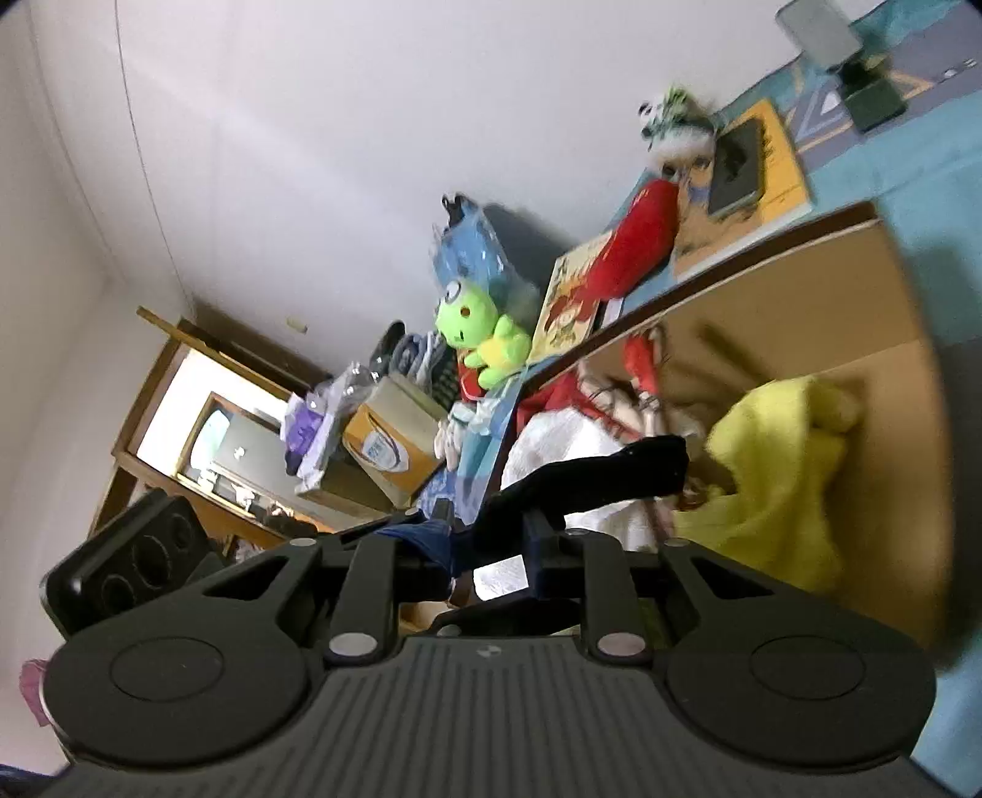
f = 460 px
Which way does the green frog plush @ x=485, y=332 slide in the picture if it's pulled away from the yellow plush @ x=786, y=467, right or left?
left
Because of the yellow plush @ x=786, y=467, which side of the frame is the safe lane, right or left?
left
